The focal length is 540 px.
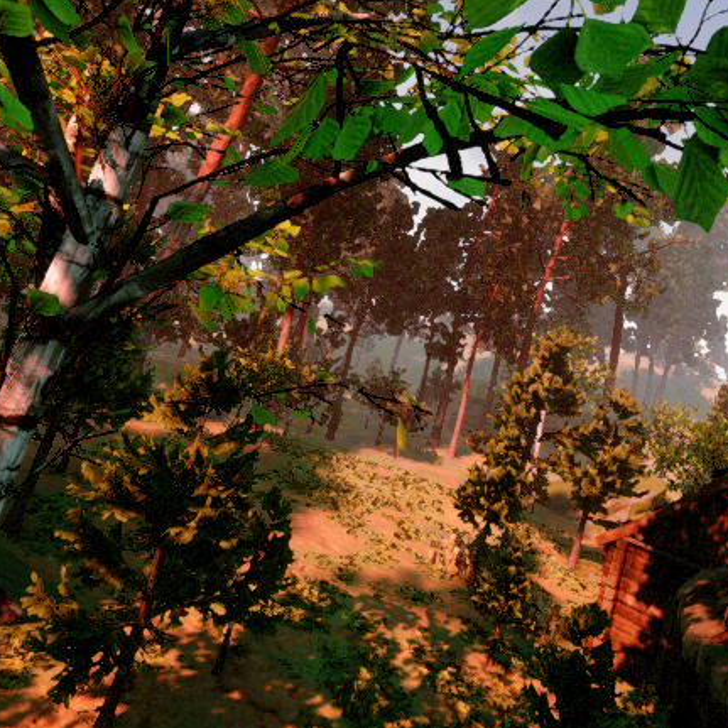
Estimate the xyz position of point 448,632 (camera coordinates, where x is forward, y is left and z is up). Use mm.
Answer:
(16850, -2633, -7891)

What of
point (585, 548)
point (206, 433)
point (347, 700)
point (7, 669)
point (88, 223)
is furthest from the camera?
point (585, 548)

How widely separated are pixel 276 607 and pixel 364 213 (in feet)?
104

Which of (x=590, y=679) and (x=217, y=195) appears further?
(x=217, y=195)

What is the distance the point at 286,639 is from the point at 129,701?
4117 millimetres

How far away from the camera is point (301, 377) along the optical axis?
3932 cm

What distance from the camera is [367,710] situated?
39.9 feet

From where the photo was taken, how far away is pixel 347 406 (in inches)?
2642

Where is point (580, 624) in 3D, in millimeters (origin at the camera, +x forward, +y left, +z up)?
(10040, -4007, -4708)

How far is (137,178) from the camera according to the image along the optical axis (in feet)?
136

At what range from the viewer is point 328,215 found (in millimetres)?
39217

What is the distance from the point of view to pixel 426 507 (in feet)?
99.9

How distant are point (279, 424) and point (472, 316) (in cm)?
2150

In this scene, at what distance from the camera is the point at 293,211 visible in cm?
410

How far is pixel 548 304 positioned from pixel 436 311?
24.4 meters

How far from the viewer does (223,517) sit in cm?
859

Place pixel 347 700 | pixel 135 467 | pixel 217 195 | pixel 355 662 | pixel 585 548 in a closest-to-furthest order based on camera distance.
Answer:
pixel 135 467, pixel 347 700, pixel 355 662, pixel 585 548, pixel 217 195

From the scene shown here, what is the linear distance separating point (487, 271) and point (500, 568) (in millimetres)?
35511

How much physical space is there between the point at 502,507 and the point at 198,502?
13779 millimetres

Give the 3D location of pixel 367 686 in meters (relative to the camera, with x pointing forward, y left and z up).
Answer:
(12.94, -0.18, -7.08)

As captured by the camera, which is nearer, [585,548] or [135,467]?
[135,467]

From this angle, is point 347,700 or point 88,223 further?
point 347,700

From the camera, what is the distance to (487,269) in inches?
2072
